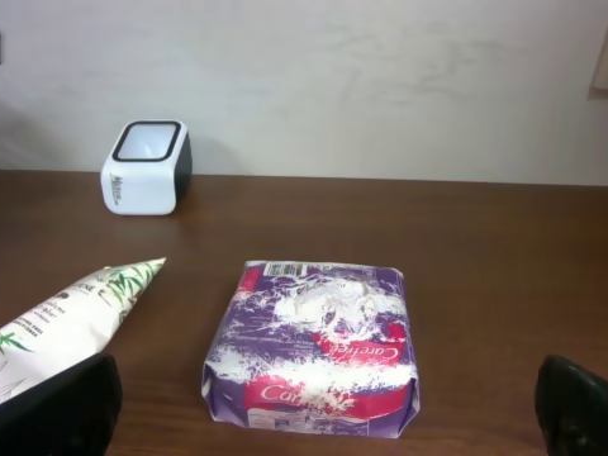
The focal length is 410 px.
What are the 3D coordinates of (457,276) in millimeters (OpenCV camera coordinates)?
(156, 49, 410)

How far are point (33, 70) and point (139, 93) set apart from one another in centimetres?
15.1

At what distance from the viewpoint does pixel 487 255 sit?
44.4 cm

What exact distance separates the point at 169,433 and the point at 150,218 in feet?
1.028

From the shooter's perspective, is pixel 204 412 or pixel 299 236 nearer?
pixel 204 412

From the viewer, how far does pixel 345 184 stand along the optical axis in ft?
2.006

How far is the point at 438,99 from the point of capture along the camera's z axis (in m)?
0.559

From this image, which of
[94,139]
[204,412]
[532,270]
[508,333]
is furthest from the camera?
[94,139]

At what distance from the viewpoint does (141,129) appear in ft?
1.832

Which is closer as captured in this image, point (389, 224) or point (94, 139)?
point (389, 224)

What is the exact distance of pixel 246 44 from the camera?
1.797ft

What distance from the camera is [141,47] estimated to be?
1.844ft

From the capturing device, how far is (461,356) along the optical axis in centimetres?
32.0

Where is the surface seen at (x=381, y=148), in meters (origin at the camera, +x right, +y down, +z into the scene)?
(0.116, -0.117, 0.603)

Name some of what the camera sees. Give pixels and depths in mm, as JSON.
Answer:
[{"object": "scanner", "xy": [147, 165], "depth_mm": 507}, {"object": "white wall", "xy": [362, 76], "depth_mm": 553}]

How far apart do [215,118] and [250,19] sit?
0.471ft

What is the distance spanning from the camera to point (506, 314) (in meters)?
0.360

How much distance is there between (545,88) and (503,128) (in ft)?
0.236
